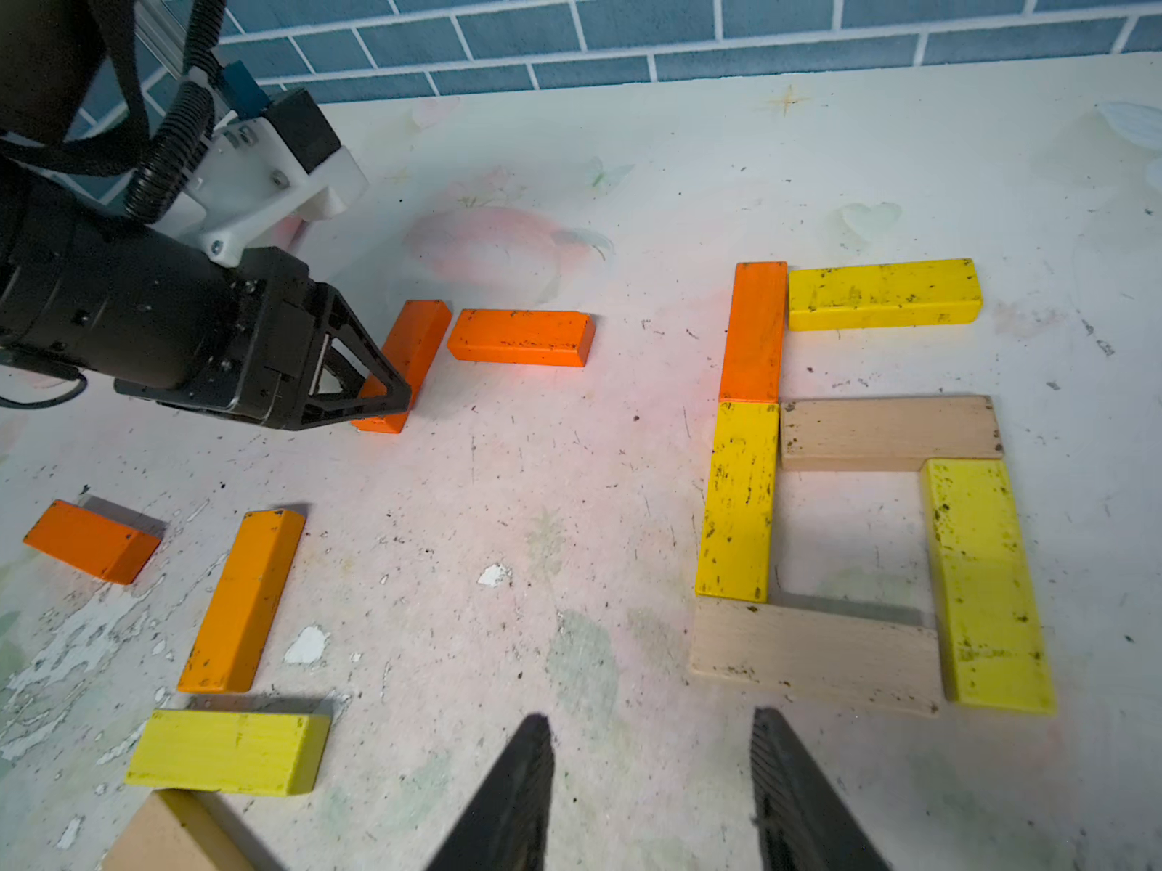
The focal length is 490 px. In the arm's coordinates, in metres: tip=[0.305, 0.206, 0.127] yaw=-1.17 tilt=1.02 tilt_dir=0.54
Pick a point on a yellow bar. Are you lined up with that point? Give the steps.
Yellow bar: pixel (996, 673)
Spot straight below the gripper: (704, 749)
Gap right in the picture ≈ 0.106 m
Gap up in the picture ≈ 0.021 m
Picture right, in the arm's axes = (cos(yaw), sin(yaw)) = (cos(-1.17), sin(-1.17)) = (0.390, -0.921)
Picture up, in the arm's axes = (-sin(yaw), cos(yaw)) = (0.921, 0.390)
Move = gap right · picture right + gap up · picture up = 0.106 · (0.390, -0.921) + 0.021 · (0.921, 0.390) = (0.061, -0.089) m
New position = tip + move = (0.305, 0.206) + (0.061, -0.089) = (0.366, 0.117) m
Distance to move = √(0.061² + (-0.089)²) = 0.108 m
Lined up (within 0.02 m)? 0.108 ≥ 0.02, so no
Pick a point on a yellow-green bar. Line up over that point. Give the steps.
Yellow-green bar: pixel (735, 551)
Spot straight below the gripper: (704, 749)
Gap right in the picture ≈ 0.019 m
Gap up in the picture ≈ 0.068 m
Picture right, in the arm's axes = (cos(yaw), sin(yaw)) = (cos(-1.17), sin(-1.17)) = (0.390, -0.921)
Picture up, in the arm's axes = (-sin(yaw), cos(yaw)) = (0.921, 0.390)
Move = gap right · picture right + gap up · picture up = 0.019 · (0.390, -0.921) + 0.068 · (0.921, 0.390) = (0.070, 0.009) m
New position = tip + move = (0.305, 0.206) + (0.070, 0.009) = (0.375, 0.215) m
Distance to move = √(0.070² + 0.009²) = 0.071 m
Lined up before the move (within 0.02 m)? 0.071 ≥ 0.02, so no
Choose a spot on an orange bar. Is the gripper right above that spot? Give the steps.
Orange bar: pixel (105, 549)
Spot straight below the gripper: (704, 749)
Gap right in the picture ≈ -0.345 m
Gap up in the picture ≈ 0.095 m
Picture right, in the arm's axes = (cos(yaw), sin(yaw)) = (cos(-1.17), sin(-1.17)) = (0.390, -0.921)
Picture up, in the arm's axes = (-sin(yaw), cos(yaw)) = (0.921, 0.390)
Move = gap right · picture right + gap up · picture up = -0.345 · (0.390, -0.921) + 0.095 · (0.921, 0.390) = (-0.047, 0.355) m
New position = tip + move = (0.305, 0.206) + (-0.047, 0.355) = (0.258, 0.561) m
Distance to move = √((-0.047)² + 0.355²) = 0.358 m
Lined up (within 0.02 m)? 0.358 ≥ 0.02, so no
